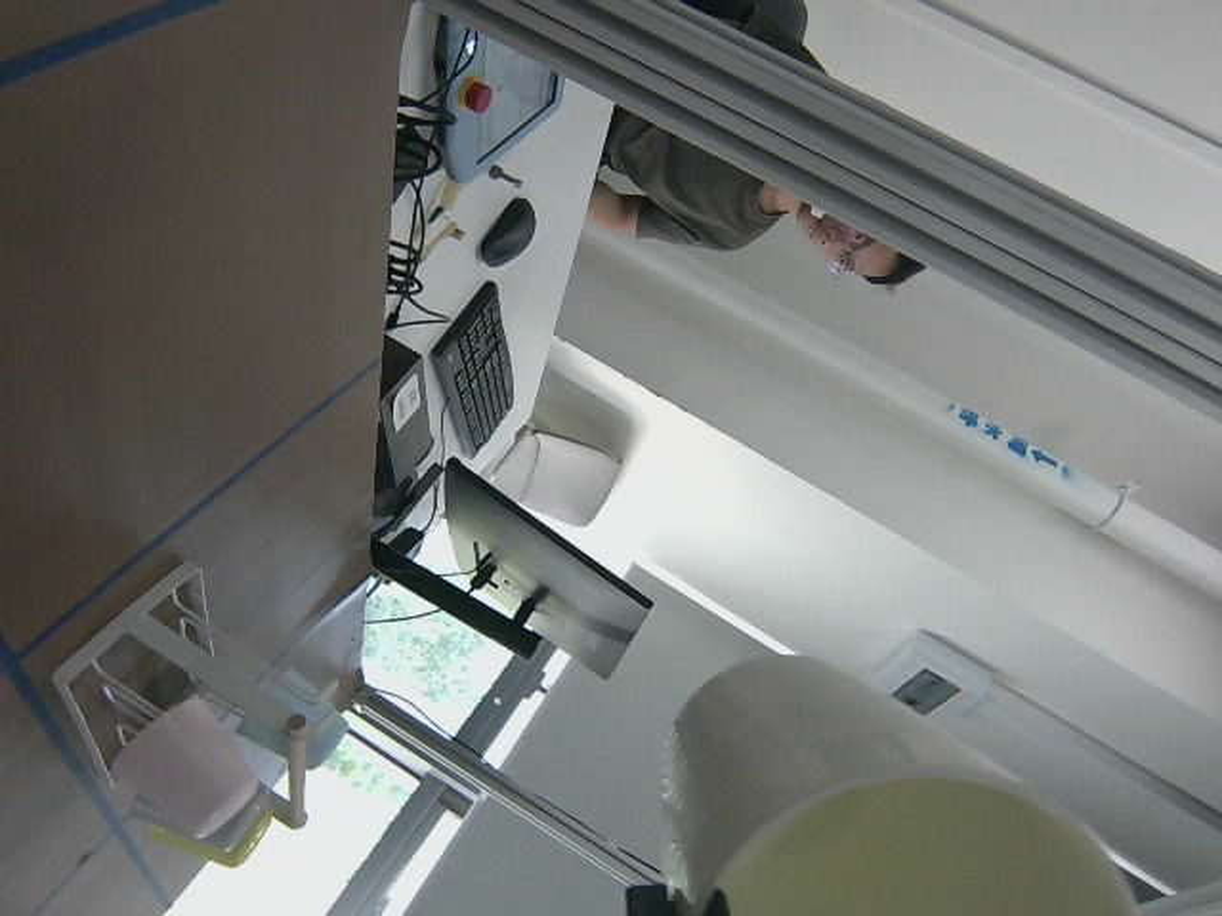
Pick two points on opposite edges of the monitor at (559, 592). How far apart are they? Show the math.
True size ≈ 31.1 cm
Opposite edges: (445, 510), (628, 642)
Apparent size = √((628 − 445)² + (642 − 510)²) = 226 px
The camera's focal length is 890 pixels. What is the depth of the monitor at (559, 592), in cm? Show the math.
Depth = focal length × true size ÷ apparent size = 890 × 31.1 ÷ 226 = 122.5 cm
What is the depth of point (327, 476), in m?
0.898
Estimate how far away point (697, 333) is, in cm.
262.9
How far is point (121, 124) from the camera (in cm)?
44.8
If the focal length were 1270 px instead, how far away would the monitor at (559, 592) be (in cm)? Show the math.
Depth = focal length × true size ÷ apparent size = 1270 × 31.1 ÷ 226 = 174.8 cm
